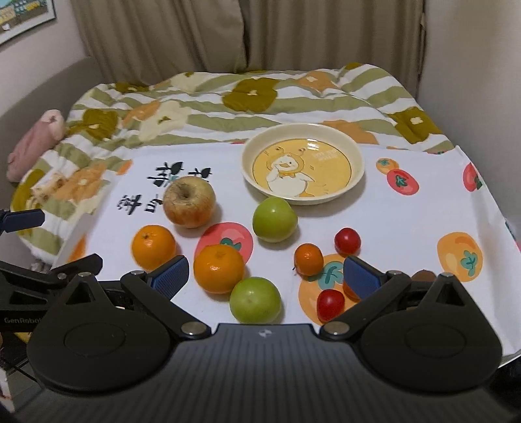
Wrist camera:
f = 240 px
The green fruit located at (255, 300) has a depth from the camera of 8.4 inches.
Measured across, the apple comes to 2.8 inches.
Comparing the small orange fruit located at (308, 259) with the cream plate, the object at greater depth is the cream plate.
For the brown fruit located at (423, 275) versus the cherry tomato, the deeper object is the cherry tomato.
